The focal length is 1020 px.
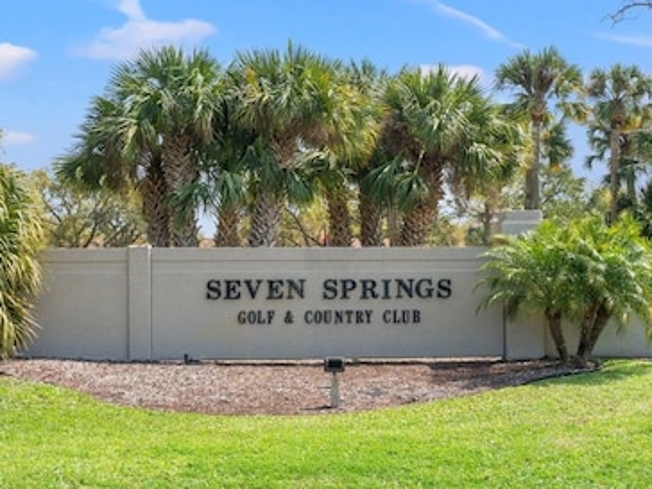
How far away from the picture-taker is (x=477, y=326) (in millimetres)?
16676

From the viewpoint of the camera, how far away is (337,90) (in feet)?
69.2

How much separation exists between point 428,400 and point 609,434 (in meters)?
3.72

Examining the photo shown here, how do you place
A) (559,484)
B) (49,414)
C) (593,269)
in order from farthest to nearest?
1. (593,269)
2. (49,414)
3. (559,484)

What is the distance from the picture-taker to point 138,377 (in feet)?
47.3

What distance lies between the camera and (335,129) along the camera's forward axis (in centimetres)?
2061

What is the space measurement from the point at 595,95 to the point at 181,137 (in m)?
21.5

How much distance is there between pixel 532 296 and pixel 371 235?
33.7ft

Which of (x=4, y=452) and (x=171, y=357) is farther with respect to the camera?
(x=171, y=357)

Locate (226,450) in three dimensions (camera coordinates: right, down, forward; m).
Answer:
(-0.89, 1.84, 9.04)

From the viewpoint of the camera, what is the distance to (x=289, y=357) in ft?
53.9

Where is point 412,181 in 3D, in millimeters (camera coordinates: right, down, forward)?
(1898, -1369, 22345)

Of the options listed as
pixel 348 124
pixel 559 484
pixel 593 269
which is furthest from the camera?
pixel 348 124

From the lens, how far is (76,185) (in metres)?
22.1

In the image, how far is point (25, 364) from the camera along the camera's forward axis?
589 inches

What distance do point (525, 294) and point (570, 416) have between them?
433cm

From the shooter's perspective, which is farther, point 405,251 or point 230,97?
point 230,97

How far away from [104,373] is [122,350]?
1.79 meters

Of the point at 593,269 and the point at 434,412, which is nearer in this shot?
the point at 434,412

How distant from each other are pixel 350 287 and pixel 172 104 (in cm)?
610

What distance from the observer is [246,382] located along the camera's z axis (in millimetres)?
14188

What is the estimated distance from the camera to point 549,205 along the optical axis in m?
51.2

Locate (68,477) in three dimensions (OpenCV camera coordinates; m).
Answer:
(-2.01, 1.82, 7.89)
